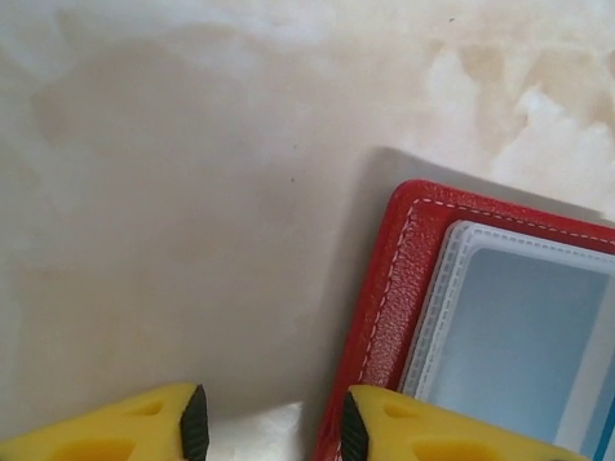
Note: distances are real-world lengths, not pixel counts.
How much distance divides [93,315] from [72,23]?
4.6 centimetres

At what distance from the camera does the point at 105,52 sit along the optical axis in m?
0.07

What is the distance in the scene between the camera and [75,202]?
78mm

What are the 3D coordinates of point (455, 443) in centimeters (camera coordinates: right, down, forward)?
(2.0, 3.0, 7.2)

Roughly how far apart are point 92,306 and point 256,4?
57 mm

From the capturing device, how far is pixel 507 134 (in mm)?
104

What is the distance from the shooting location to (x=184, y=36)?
0.08 meters

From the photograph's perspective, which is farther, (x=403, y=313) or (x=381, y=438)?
(x=403, y=313)

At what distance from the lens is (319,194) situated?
9.3 cm

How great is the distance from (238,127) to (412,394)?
62mm

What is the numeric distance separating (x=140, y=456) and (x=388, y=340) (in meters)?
0.05

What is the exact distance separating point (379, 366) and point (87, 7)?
80 mm

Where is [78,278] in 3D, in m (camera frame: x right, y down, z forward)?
(-0.038, 0.008, 0.081)

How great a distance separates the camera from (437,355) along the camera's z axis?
102 mm

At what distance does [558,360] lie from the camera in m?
0.11

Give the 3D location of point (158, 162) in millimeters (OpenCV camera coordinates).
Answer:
(-24, -11, 81)

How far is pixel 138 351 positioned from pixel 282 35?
0.06 metres

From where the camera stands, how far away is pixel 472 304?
0.10m

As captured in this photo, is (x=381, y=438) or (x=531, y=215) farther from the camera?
(x=531, y=215)

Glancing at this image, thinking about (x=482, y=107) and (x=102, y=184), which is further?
(x=482, y=107)

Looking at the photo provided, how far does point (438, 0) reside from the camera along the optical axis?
9.3 cm
